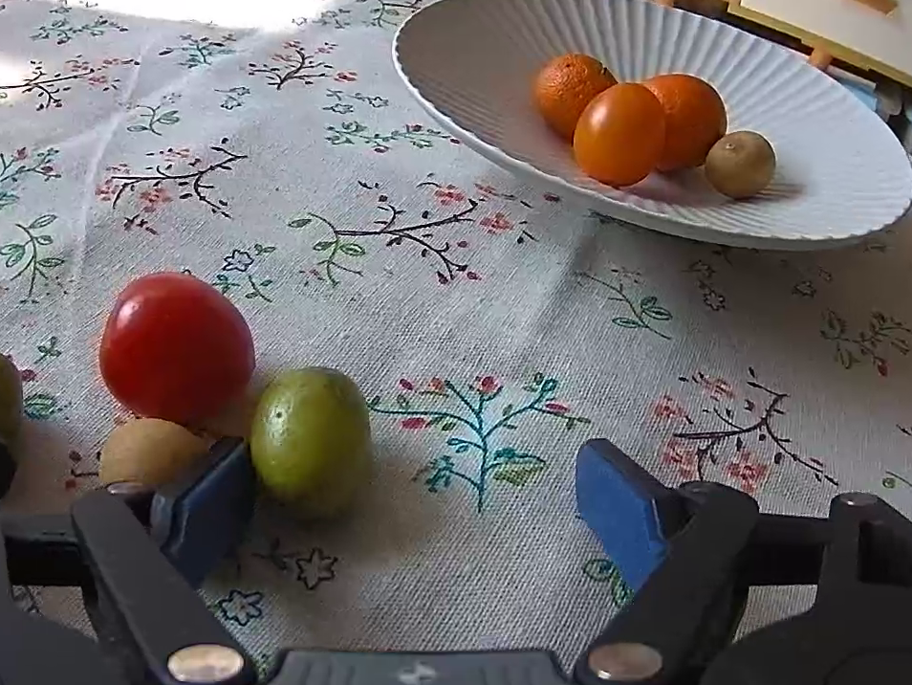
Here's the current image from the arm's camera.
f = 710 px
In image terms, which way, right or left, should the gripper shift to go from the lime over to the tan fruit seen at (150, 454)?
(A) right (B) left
B

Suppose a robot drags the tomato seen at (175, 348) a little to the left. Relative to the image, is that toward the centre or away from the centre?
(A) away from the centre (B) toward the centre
A

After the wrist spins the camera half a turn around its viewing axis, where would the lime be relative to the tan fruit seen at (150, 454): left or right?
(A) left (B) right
A

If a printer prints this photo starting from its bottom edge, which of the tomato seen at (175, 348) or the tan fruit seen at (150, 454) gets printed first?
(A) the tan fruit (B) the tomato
A

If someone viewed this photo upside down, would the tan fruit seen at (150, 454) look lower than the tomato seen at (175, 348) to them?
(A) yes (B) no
B

